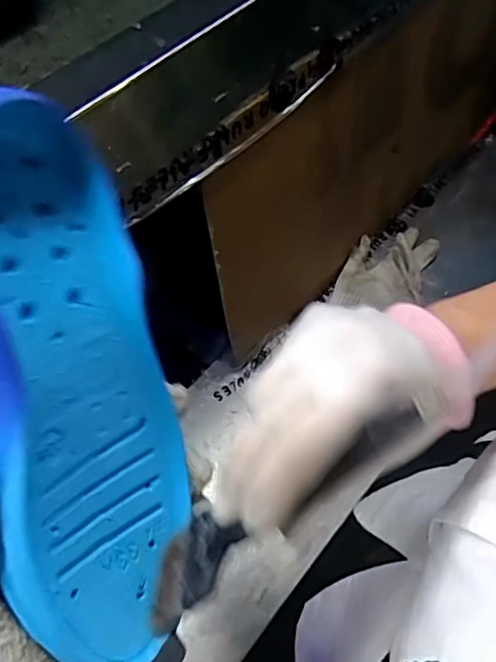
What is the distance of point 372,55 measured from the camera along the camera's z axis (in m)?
0.493

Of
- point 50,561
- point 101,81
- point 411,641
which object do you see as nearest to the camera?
point 50,561

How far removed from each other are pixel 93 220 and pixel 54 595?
0.488 ft

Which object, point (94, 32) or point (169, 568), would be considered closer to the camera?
point (169, 568)

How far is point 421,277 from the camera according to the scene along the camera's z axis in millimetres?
721

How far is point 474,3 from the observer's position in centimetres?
67.1

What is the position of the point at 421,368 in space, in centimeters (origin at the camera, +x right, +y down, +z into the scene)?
(7.0, 1.5, 21.2)

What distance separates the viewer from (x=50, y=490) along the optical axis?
8.51 inches

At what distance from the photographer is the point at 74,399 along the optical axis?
0.741 ft

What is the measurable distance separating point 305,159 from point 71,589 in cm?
43.4

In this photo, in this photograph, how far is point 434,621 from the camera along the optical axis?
0.228m

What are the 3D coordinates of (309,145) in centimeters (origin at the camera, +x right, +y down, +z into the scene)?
(6.1, -18.4, 51.6)

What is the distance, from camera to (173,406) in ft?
0.860

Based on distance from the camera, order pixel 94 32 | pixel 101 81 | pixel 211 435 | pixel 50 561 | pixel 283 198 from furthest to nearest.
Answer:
pixel 211 435 → pixel 283 198 → pixel 94 32 → pixel 101 81 → pixel 50 561

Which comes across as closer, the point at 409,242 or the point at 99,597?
the point at 99,597

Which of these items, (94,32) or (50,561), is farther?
(94,32)

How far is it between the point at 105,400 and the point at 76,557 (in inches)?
2.51

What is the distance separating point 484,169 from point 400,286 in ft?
0.976

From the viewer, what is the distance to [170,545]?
0.832 feet

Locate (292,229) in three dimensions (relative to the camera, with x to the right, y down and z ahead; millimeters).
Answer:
(50, -115, 594)

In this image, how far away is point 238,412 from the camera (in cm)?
64.1

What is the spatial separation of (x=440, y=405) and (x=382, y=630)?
212 millimetres

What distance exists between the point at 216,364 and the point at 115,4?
0.416 metres
